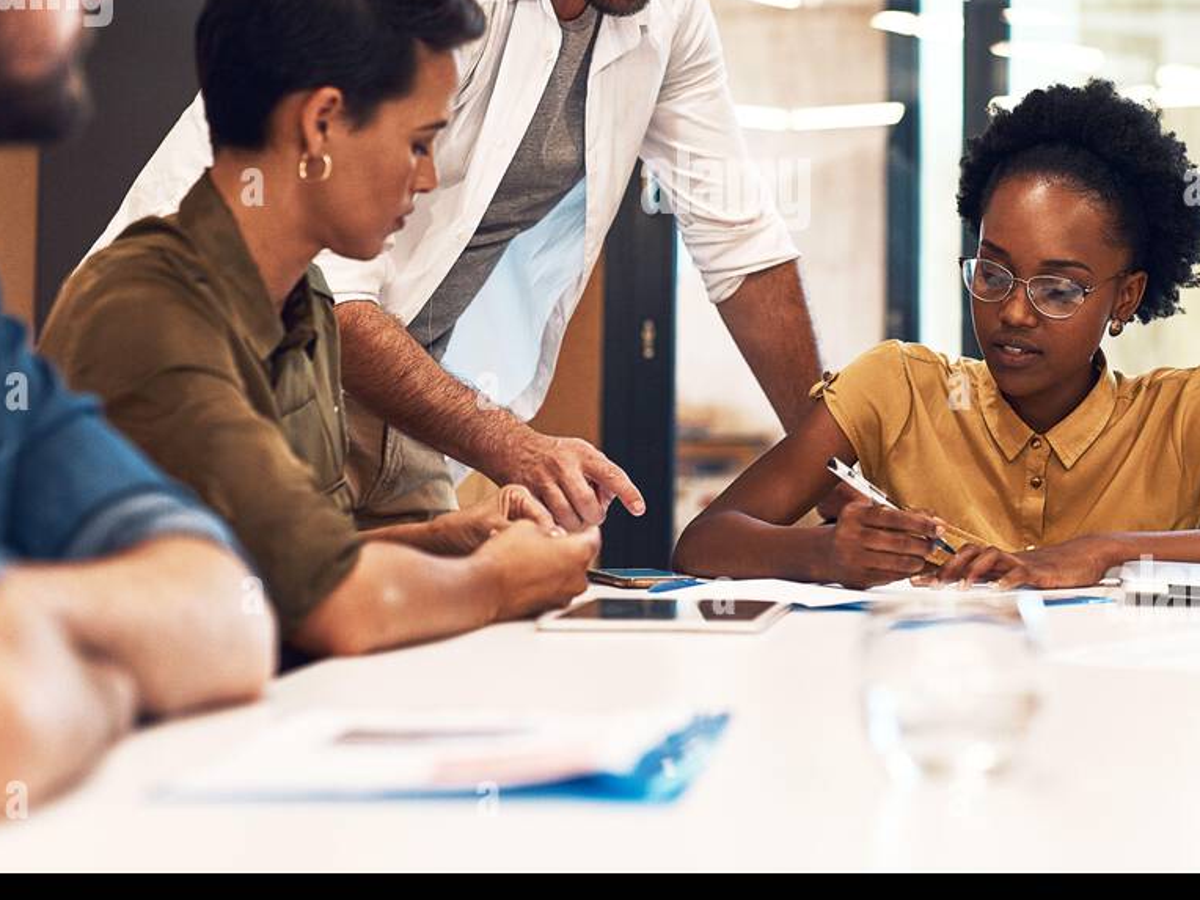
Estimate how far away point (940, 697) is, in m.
1.012
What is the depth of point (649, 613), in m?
1.676
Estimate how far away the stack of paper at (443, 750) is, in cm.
101.0
